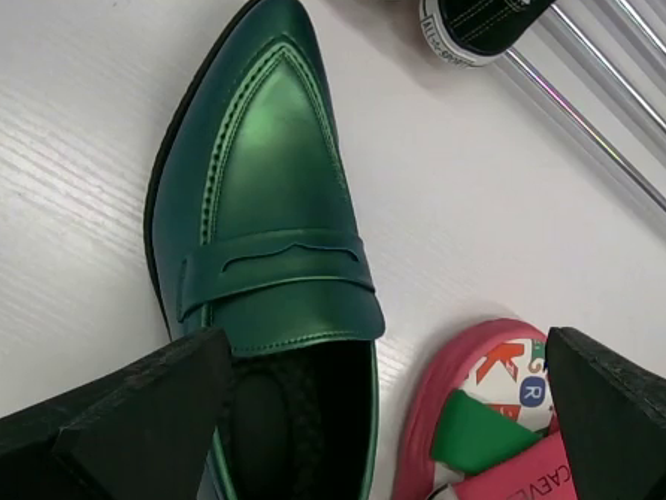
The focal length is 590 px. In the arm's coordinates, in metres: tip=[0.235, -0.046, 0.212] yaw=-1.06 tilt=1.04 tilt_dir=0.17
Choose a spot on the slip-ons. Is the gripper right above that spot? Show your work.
Slip-ons: pixel (265, 281)
Spot straight below the gripper: (255, 328)
Offset right in the picture ≈ 0.006 m
Offset up in the picture ≈ 0.022 m
Picture right, in the arm's axes = (cos(yaw), sin(yaw)) = (cos(-1.06), sin(-1.06)) = (0.489, -0.872)
Picture up, in the arm's axes = (-sin(yaw), cos(yaw)) = (0.872, 0.489)
Move = offset right × picture right + offset up × picture up = 0.006 × (0.489, -0.872) + 0.022 × (0.872, 0.489) = (0.022, 0.006) m
Target = tip + move = (0.235, -0.046) + (0.022, 0.006) = (0.257, -0.040) m
Length of the move = √(0.022² + 0.006²) = 0.023 m
Lined up (within 0.02 m)? 0.023 ≥ 0.02, so no
